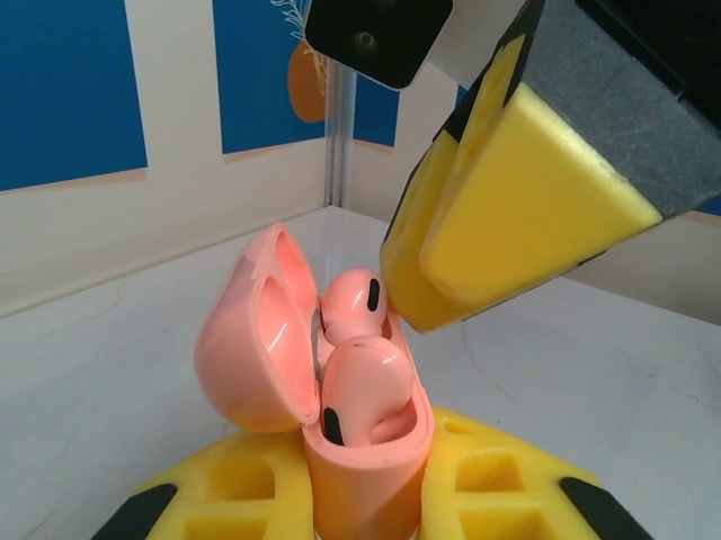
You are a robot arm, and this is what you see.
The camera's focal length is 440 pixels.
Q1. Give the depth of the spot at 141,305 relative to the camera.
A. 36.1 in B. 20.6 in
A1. B. 20.6 in

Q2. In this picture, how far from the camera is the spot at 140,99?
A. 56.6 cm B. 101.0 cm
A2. A. 56.6 cm

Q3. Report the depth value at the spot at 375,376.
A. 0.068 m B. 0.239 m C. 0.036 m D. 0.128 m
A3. A. 0.068 m

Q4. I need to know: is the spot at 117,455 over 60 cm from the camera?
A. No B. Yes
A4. A. No

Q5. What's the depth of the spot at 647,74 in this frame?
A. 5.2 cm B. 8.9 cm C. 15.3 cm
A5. B. 8.9 cm

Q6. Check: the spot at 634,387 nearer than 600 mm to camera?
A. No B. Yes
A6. B. Yes

